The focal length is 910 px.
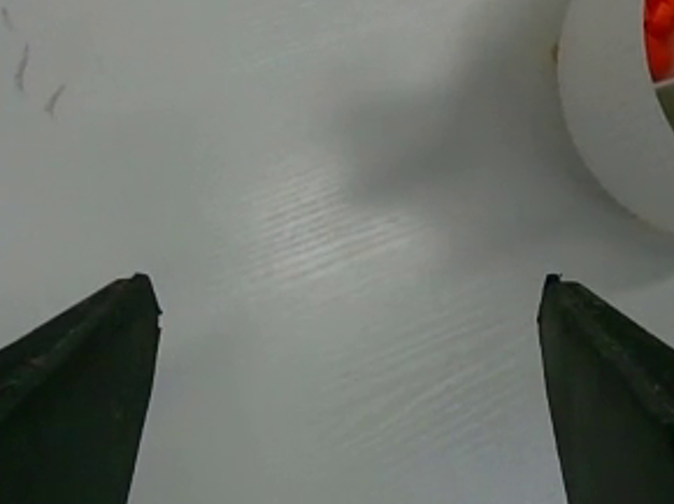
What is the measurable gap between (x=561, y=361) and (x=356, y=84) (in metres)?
0.262

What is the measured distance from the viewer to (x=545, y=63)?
400mm

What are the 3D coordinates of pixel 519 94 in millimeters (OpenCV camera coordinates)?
(81, -70, 397)

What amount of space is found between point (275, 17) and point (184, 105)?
5.3 centimetres

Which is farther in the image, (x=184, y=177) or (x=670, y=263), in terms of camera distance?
(x=670, y=263)

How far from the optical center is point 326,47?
381 mm

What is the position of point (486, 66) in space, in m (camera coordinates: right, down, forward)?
(0.066, -0.082, 0.395)

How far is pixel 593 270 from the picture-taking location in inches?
15.76

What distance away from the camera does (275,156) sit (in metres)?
0.376

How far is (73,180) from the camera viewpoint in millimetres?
360

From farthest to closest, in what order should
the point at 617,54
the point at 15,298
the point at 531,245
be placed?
1. the point at 531,245
2. the point at 15,298
3. the point at 617,54

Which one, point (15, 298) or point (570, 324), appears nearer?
point (570, 324)

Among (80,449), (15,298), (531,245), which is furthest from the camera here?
(531,245)

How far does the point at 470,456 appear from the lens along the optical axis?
38.7cm

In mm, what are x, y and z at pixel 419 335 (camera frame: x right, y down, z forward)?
(35, 35, 384)

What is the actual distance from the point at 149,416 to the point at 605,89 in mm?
216

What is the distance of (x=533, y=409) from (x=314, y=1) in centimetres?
19.8

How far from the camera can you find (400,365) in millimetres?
382

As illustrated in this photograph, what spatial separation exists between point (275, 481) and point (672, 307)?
0.192 m

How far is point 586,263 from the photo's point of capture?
40.0cm

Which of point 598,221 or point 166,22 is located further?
point 598,221

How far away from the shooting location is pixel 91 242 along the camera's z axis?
0.361 meters

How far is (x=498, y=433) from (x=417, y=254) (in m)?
0.083
